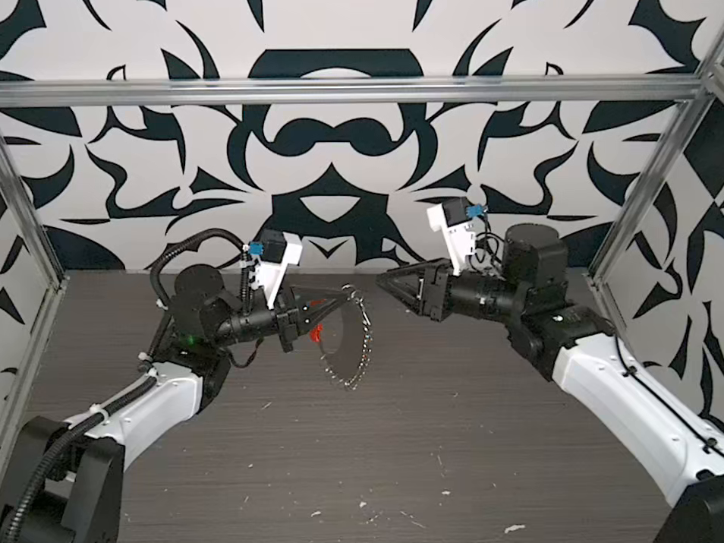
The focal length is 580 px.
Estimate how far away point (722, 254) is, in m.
0.926
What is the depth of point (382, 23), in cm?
89.5
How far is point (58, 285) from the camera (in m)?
1.262
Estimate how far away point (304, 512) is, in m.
0.903
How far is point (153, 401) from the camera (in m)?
0.590
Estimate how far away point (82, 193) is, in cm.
113.8
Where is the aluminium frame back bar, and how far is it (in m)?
(675, 91), 0.978 m
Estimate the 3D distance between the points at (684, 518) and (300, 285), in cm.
47.1
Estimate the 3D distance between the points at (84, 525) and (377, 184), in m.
0.858
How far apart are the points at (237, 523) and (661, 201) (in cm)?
97.9
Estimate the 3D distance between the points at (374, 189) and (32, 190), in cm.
67.4
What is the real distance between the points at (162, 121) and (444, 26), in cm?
49.5
